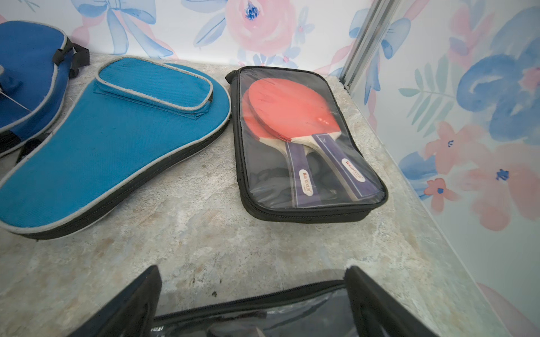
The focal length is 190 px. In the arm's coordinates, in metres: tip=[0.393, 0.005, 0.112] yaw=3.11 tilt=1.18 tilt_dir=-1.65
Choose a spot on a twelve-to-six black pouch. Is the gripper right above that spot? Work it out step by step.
Twelve-to-six black pouch: at (306, 178)
Going straight down, the gripper lands at: (244, 306)
Gap right in the image ≈ 0.061 m
Gap up in the image ≈ 0.110 m
Image right, in the arm's axes = (cos(yaw), sin(yaw)) = (cos(3.11), sin(3.11)) = (-1.000, 0.032)
Image up, in the arm's axes = (-sin(yaw), cos(yaw)) = (-0.032, -1.000)
Move = gap right * image right + gap up * image up = 0.061 * (-1.000, 0.032) + 0.110 * (-0.032, -1.000) = (-0.065, -0.108) m
Goal = tip + move = (0.393, 0.005) + (-0.065, -0.108) = (0.328, -0.103) m
Distance to move = sqrt((-0.065)^2 + (-0.108)^2) = 0.126 m
Lined up (within 0.02 m)? 0.126 >= 0.02, so no
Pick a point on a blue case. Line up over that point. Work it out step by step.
Blue case: at (150, 113)
Going straight down, the gripper lands at: (244, 306)
Gap right in the image ≈ -0.139 m
Gap up in the image ≈ 0.190 m
Image right, in the arm's axes = (cos(yaw), sin(yaw)) = (cos(3.11), sin(3.11)) = (-1.000, 0.032)
Image up, in the arm's axes = (-sin(yaw), cos(yaw)) = (-0.032, -1.000)
Move = gap right * image right + gap up * image up = -0.139 * (-1.000, 0.032) + 0.190 * (-0.032, -1.000) = (0.133, -0.194) m
Goal = tip + move = (0.393, 0.005) + (0.133, -0.194) = (0.526, -0.189) m
Distance to move = sqrt(0.133^2 + (-0.194)^2) = 0.235 m
Lined up to begin with (within 0.02 m)? 0.235 >= 0.02, so no
